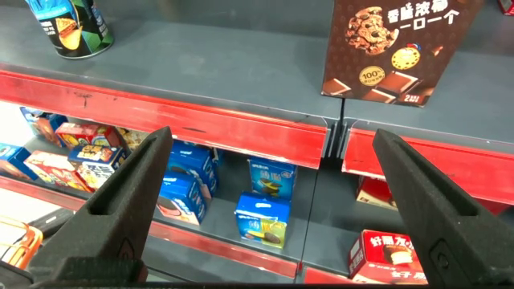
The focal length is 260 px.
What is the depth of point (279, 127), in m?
0.244
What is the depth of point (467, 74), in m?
0.258
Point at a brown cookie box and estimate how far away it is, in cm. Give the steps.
Pixel: (397, 49)
Edge pixels: (328, 40), (453, 53)
Size in the image = √((453 - 328)² + (53 - 40)²) = 126 px
Real size ≈ 9.0 cm
Distance from the camera = focal length × real size / size in the image = 260 × 9.0 / 126 = 18.6 cm
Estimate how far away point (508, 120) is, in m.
0.218
